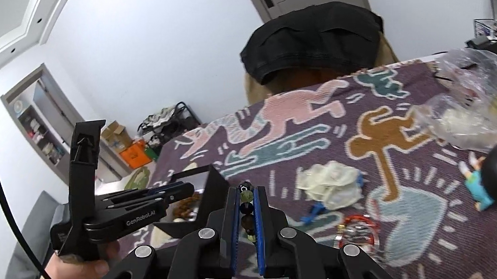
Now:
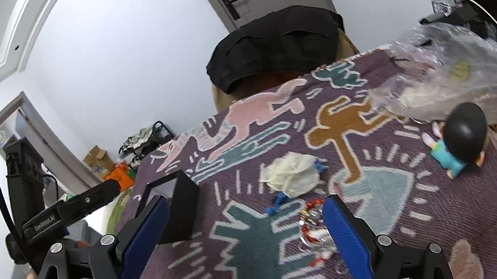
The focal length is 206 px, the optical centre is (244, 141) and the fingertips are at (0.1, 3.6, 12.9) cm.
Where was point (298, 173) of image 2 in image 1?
[341, 186]
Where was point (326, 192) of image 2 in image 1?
[364, 208]
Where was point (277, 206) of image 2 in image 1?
[314, 216]
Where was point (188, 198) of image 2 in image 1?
[218, 195]
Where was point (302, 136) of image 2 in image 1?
[342, 143]
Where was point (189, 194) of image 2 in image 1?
[219, 190]
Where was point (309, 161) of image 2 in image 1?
[352, 175]
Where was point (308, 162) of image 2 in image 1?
[351, 176]
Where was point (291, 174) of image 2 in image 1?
[333, 186]
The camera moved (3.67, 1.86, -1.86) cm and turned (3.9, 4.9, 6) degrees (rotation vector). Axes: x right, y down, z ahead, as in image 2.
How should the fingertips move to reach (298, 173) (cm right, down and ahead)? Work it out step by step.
Same point in image 1: (341, 186)
Lens distortion: too large to triangulate
Estimated depth ≈ 26.1 cm
Right of the camera ≈ 7.1 cm
Down from the camera ≈ 4.3 cm
From the fingertips = (right, down, depth) − fingertips = (7.1, 4.3, 26.1) − (0.1, 3.6, 12.9) = (7.0, 0.7, 13.2) cm
Would closing now pinch that exact spot? no
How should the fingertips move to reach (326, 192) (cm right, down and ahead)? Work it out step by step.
Same point in image 1: (364, 208)
Lens distortion: too large to triangulate
Estimated depth ≈ 24.7 cm
Right of the camera ≈ 10.6 cm
Down from the camera ≈ 6.6 cm
From the fingertips = (right, down, depth) − fingertips = (10.6, 6.6, 24.7) − (0.1, 3.6, 12.9) = (10.5, 3.0, 11.8) cm
Would closing now pinch that exact spot? no
